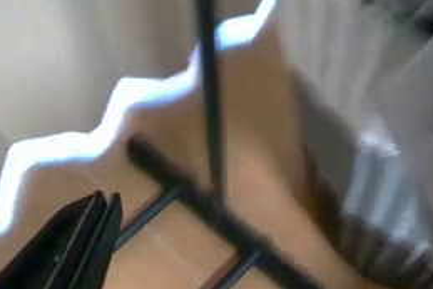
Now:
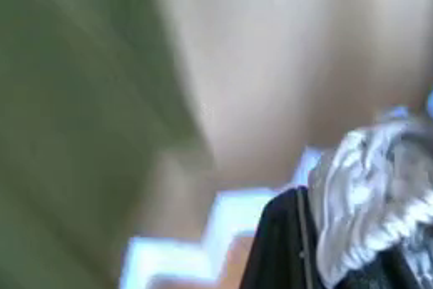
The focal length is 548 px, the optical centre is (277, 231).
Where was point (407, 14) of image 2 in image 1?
out of view
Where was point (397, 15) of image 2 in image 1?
out of view
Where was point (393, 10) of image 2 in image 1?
out of view
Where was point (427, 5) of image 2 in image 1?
out of view
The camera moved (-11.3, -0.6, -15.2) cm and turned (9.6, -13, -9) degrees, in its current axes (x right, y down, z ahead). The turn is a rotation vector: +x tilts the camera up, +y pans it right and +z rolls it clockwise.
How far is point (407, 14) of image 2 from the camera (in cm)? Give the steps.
Match in image 1: out of view, so can't triangulate
Depth ≈ 77.1 cm
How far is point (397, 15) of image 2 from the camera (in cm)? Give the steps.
Match in image 1: out of view, so can't triangulate
Depth ≈ 76.4 cm
